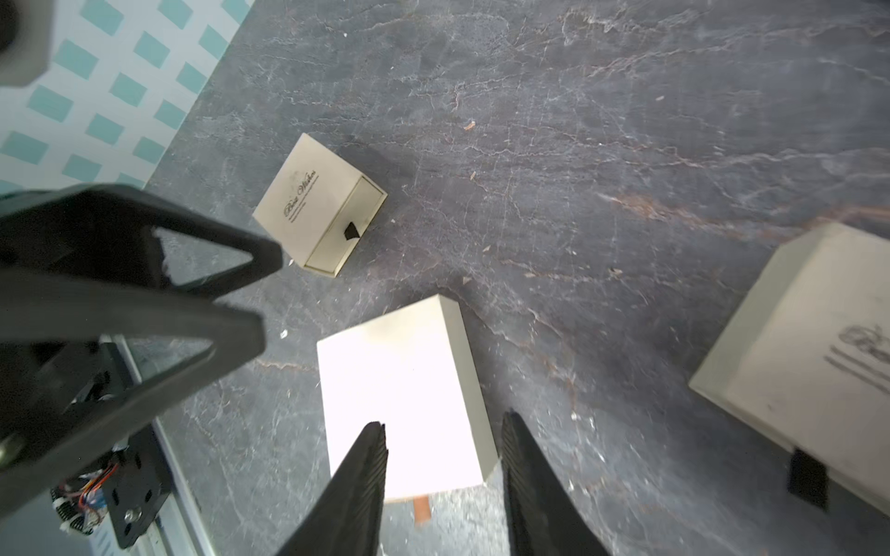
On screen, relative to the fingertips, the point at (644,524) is lower.
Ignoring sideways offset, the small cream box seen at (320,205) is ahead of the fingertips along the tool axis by 16.4 cm.
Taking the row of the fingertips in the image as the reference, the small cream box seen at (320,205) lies above it.
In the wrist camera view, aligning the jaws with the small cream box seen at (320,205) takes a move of 9.0 cm left and 2.4 cm up.
